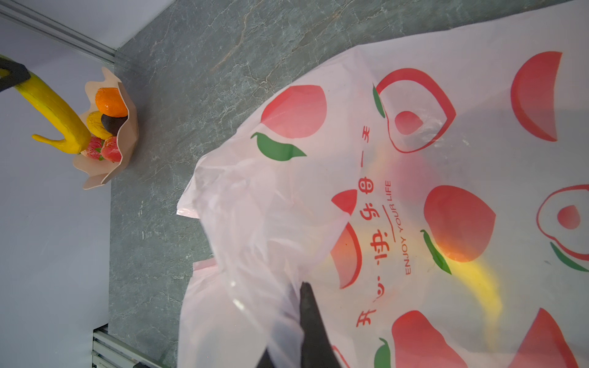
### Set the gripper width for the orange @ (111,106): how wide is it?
5.3 centimetres

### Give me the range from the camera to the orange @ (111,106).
43.0 centimetres

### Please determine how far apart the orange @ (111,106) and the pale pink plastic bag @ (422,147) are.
56.6 centimetres

